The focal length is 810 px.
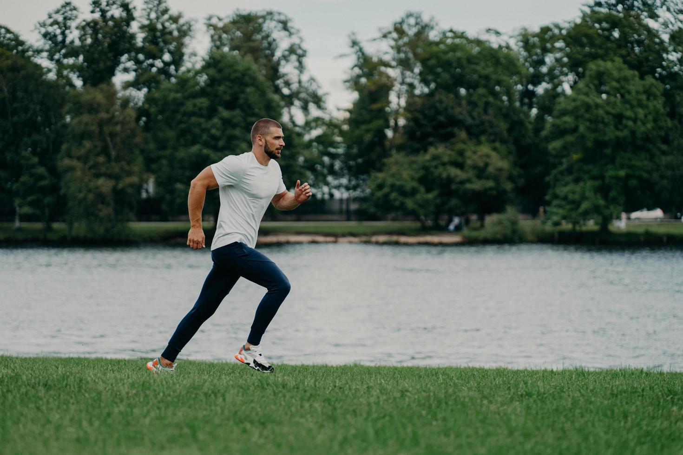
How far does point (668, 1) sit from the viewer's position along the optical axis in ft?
195

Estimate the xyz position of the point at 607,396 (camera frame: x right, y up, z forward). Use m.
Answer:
(2.28, -1.44, 6.89)

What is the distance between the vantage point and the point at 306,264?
137 ft

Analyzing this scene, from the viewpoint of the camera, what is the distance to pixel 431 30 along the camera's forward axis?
2854 inches

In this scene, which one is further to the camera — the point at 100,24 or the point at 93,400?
the point at 100,24

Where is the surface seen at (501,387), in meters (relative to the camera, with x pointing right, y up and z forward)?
(1.43, -1.44, 7.24)

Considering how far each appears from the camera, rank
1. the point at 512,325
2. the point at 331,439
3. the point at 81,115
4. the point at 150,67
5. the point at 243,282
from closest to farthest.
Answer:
the point at 331,439, the point at 512,325, the point at 243,282, the point at 81,115, the point at 150,67

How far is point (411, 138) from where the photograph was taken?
6625cm

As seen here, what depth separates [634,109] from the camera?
54219 millimetres

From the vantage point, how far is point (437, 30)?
7256 centimetres

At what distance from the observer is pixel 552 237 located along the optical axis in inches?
2292

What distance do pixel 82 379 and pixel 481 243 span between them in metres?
53.1

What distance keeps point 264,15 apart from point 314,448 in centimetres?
6624

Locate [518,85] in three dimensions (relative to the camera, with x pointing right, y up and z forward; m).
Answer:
(15.65, 12.53, 71.12)

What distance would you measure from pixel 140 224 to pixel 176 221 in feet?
13.9

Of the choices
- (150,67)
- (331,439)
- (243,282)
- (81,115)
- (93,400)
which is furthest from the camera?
(150,67)

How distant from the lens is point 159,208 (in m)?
68.5

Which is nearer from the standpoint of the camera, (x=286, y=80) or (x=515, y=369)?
(x=515, y=369)

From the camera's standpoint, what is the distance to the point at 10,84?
5747cm

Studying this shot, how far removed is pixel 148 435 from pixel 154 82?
61238mm

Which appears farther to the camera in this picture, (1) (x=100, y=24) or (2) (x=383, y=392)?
(1) (x=100, y=24)

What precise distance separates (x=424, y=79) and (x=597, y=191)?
19315 mm

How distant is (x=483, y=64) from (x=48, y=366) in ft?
196
